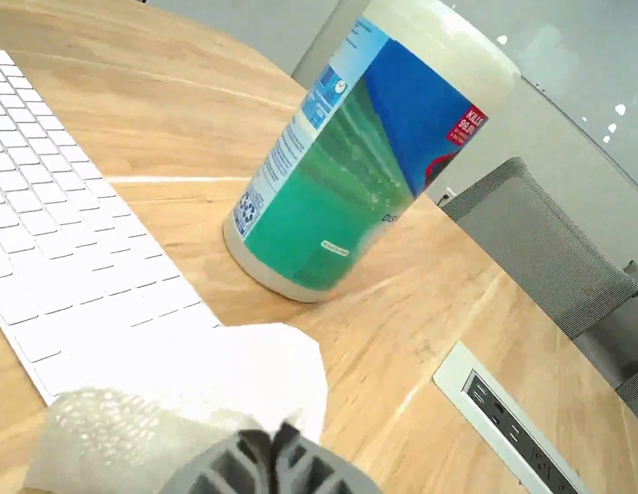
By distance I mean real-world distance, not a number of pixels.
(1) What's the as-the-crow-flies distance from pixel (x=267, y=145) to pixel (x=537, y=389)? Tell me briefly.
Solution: Around 18.6 in, point to point.
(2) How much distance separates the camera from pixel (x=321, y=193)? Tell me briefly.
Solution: Around 11.7 in.
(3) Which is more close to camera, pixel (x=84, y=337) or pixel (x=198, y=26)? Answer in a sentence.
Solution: Pixel (x=84, y=337) sits closer.
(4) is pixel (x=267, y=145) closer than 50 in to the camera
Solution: yes
